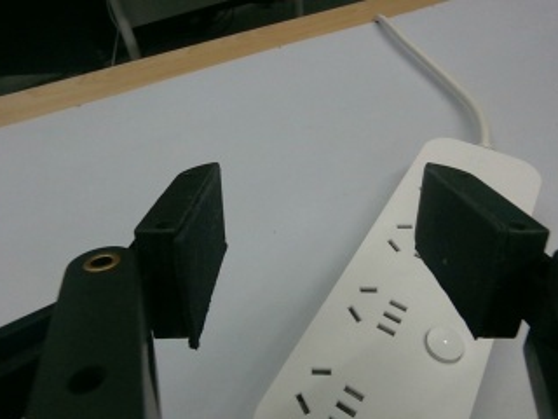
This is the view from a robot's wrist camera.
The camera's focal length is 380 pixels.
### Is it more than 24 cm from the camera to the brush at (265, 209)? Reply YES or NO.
Brush not visible.

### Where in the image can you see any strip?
(412, 322)

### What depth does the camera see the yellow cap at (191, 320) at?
No yellow cap visible.

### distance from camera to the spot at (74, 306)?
6.3 cm.

